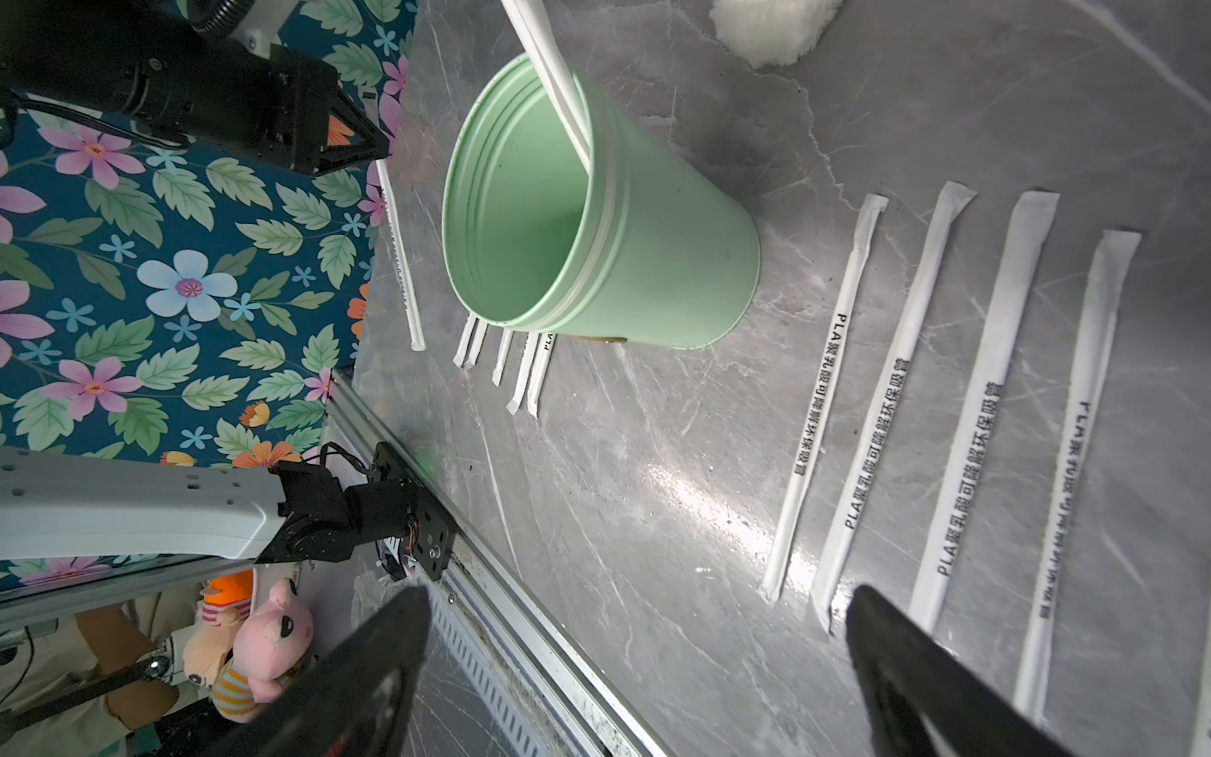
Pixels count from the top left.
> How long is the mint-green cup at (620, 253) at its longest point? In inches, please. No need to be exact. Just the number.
7
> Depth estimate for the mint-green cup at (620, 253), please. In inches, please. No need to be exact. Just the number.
7
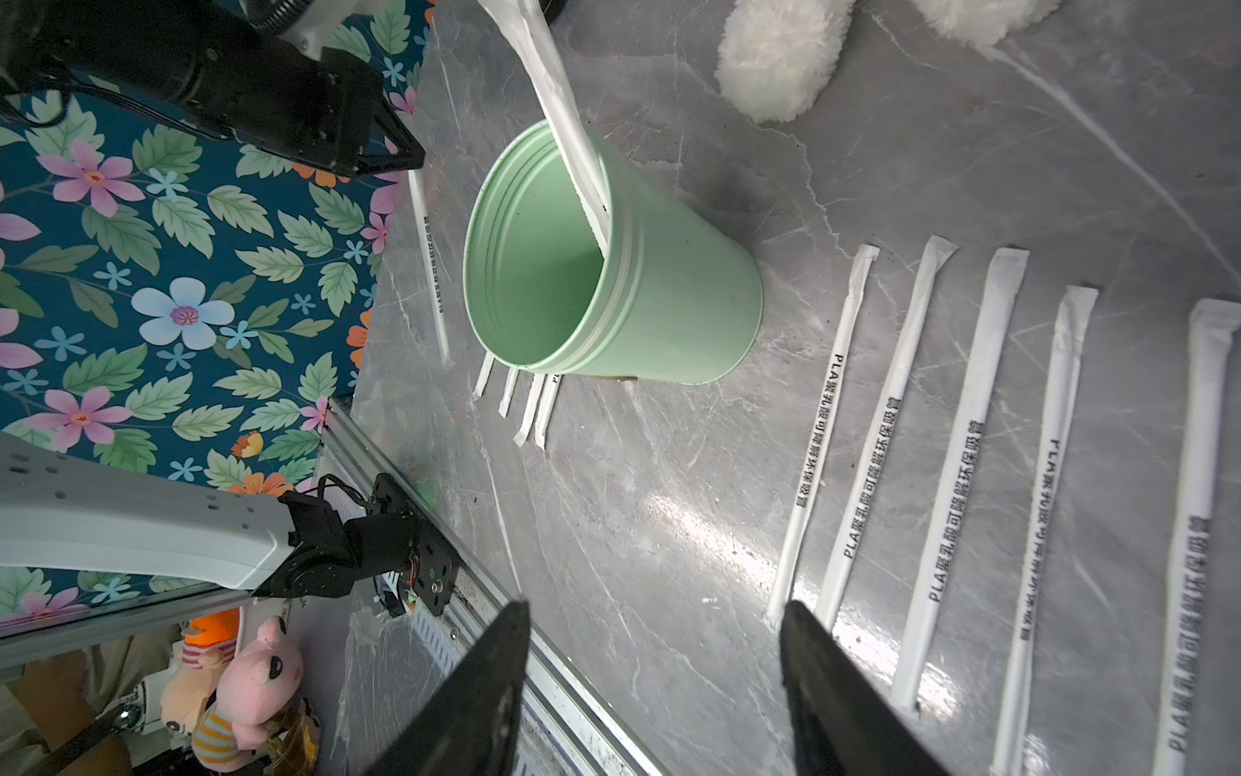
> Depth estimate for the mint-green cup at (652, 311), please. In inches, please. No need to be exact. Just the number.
8
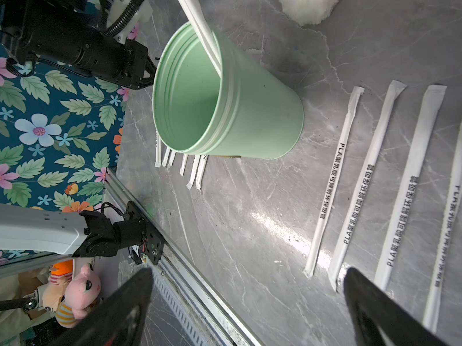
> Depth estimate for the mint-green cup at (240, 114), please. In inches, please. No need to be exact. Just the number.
6
